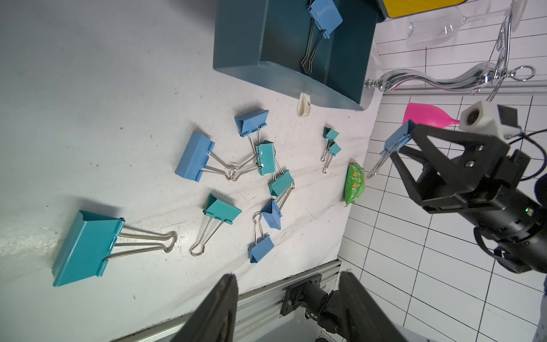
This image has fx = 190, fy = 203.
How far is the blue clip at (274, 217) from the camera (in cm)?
38.7
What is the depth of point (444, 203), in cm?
20.0
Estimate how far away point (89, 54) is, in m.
0.15
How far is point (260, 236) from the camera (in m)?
0.37
